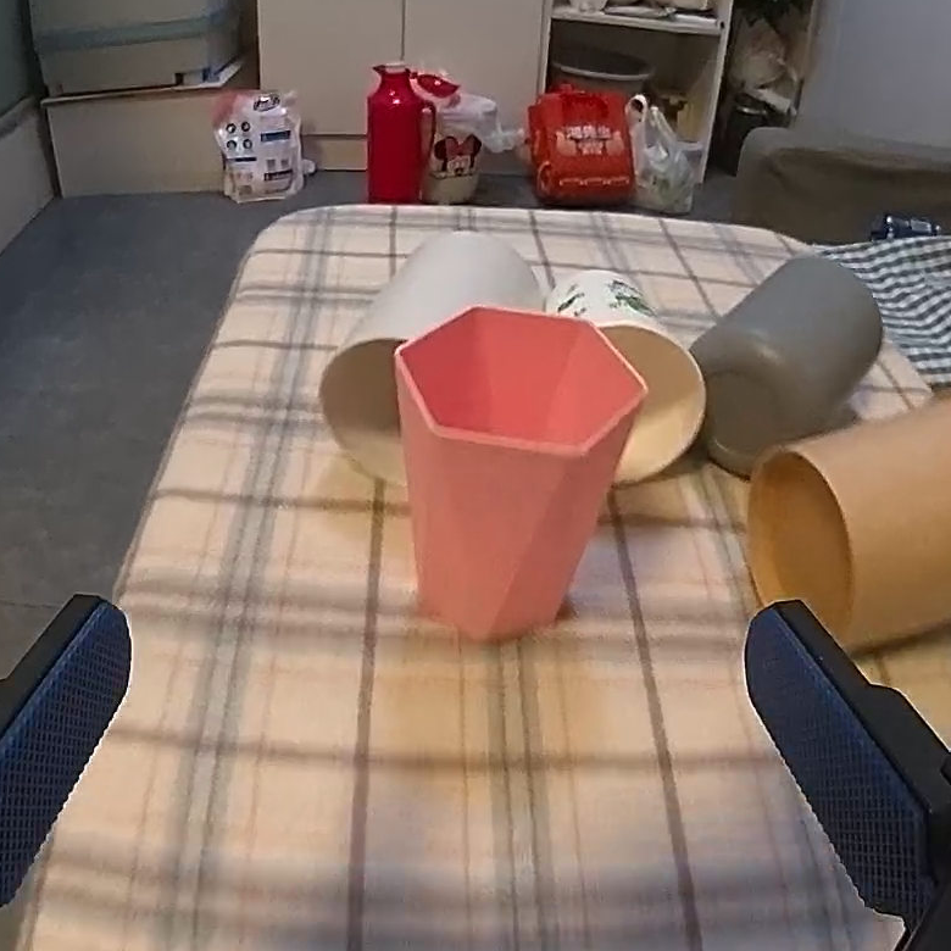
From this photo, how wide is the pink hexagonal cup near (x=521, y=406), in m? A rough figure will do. about 0.06m
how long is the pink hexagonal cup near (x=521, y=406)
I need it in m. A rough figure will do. about 0.10m
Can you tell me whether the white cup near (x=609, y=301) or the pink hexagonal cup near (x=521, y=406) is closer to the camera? the pink hexagonal cup
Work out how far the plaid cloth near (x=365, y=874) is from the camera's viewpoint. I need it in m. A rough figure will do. about 0.18m
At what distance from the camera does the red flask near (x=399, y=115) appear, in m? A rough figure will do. about 1.47m
